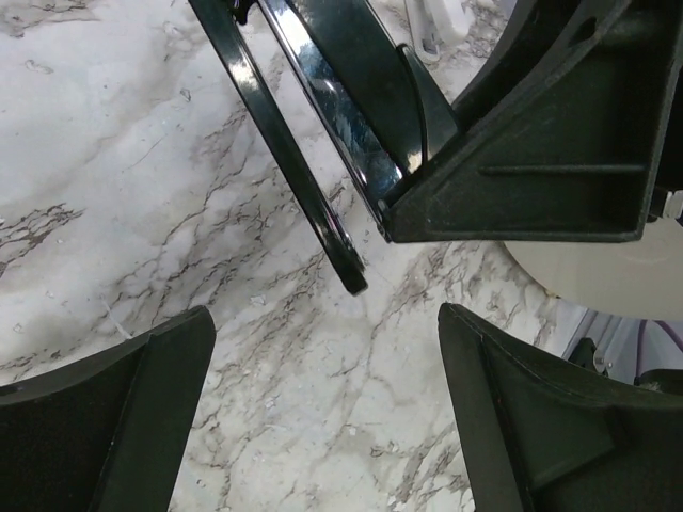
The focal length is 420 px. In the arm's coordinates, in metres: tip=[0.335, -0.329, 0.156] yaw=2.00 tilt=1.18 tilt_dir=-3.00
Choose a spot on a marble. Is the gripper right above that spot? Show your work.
Marble: at (147, 207)
Where the gripper would land: (205, 331)
Gap right in the image ≈ -0.041 m
Gap up in the image ≈ 0.072 m
Image right, in the arm's axes = (cos(yaw), sin(yaw)) = (cos(2.00), sin(2.00)) = (-0.416, 0.909)
Image up, in the arm's axes = (-sin(yaw), cos(yaw)) = (-0.909, -0.416)
Move = gap right × image right + gap up × image up = -0.041 × (-0.416, 0.909) + 0.072 × (-0.909, -0.416) = (-0.048, -0.067) m
Goal = tip + move = (0.335, -0.329) + (-0.048, -0.067) = (0.287, -0.396) m
Distance to move = √((-0.048)² + (-0.067)²) = 0.082 m
Lined up (within 0.02 m)? 0.082 ≥ 0.02, so no
